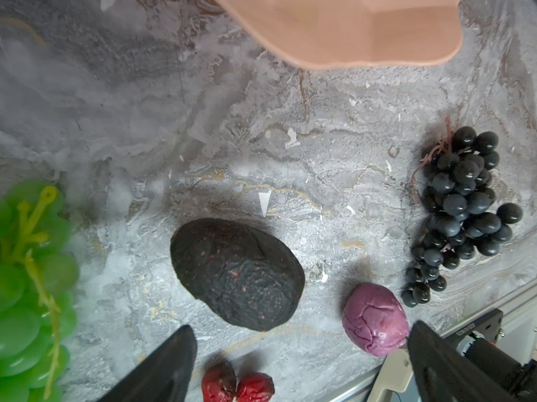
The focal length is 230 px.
> Which way is the purple ball, left or right of the gripper jaws?
right
> find the forward offset of the purple ball from the fingertips along the tool axis
In centimeters, please. Digits only.
6.9
